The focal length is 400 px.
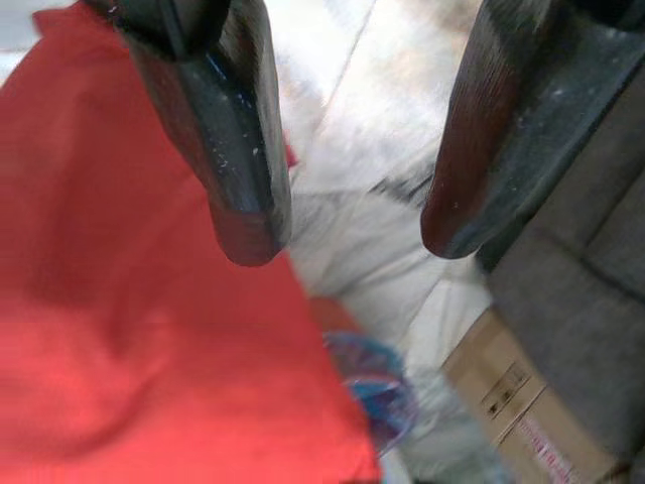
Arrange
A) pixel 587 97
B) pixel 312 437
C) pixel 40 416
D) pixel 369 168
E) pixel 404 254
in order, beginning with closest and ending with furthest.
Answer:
pixel 587 97 → pixel 40 416 → pixel 312 437 → pixel 369 168 → pixel 404 254

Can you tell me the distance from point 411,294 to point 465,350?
26.3 centimetres

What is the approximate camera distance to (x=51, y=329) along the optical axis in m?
0.203

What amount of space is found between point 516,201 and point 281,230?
0.155ft

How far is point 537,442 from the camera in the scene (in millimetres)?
858

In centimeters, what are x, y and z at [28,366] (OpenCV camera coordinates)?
(-14.8, 5.9, 19.6)

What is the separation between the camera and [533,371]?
889 millimetres

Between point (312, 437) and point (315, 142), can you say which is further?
point (315, 142)

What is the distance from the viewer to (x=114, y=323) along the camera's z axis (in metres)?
0.223

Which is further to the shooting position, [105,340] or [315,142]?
[315,142]

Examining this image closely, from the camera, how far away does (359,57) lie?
0.624 m

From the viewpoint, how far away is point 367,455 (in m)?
0.285

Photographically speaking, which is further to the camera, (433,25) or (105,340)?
(433,25)

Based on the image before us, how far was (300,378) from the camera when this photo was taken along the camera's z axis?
275mm

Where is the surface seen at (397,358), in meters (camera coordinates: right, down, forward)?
(0.133, 0.206, 0.735)

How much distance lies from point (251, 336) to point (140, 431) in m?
0.089

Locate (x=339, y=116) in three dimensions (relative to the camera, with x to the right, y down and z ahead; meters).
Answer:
(0.023, -0.219, 0.667)

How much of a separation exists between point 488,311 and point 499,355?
0.113 metres

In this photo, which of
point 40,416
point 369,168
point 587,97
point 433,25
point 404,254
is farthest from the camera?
point 404,254

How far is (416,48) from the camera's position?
25.19 inches

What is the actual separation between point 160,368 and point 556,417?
89.7cm

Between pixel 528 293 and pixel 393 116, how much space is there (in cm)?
44.6

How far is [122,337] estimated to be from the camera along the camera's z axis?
0.727ft
